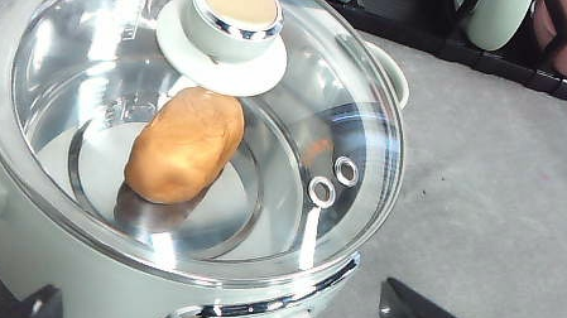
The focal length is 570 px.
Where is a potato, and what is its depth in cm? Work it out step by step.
Location: (183, 148)
Opposite edges: (152, 119), (219, 172)
Span in pixels = sqrt((219 - 152)**2 + (172 - 119)**2) = 85 px
Physical span ~ 5.2 cm
Distance from the camera = focal length * physical span / span in pixels = 570 * 5.2 / 85 = 34.9 cm
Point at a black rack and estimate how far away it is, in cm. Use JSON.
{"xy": [397, 5], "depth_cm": 67.0}
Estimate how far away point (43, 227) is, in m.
0.256
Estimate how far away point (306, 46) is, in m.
0.397
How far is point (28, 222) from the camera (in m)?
0.263
